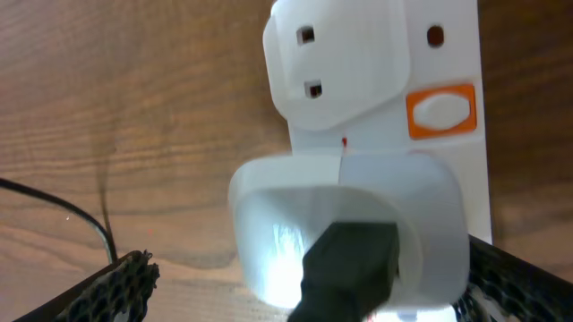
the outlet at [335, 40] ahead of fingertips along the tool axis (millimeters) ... 32
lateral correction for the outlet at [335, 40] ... right
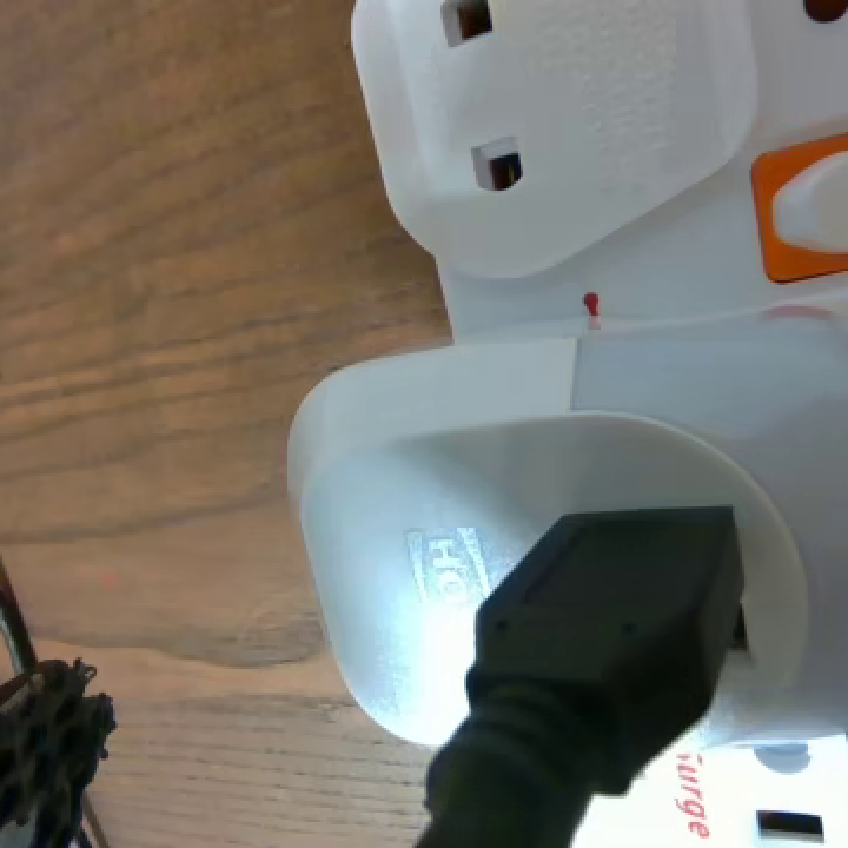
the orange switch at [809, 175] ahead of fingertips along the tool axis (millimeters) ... 20
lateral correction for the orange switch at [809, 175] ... right
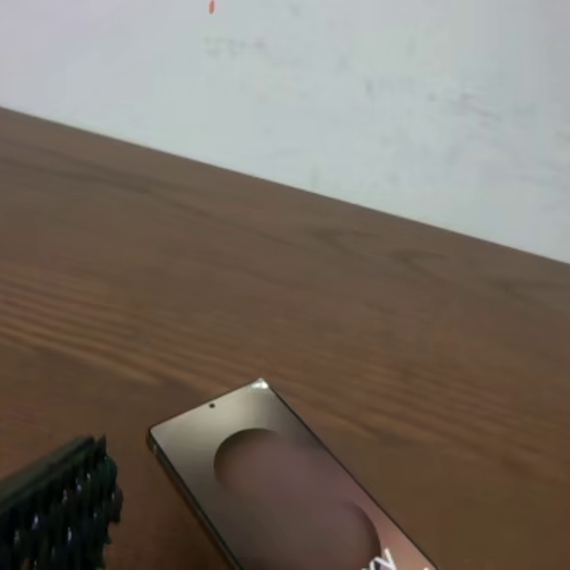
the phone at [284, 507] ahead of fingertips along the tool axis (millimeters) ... 109
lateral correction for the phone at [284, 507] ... left
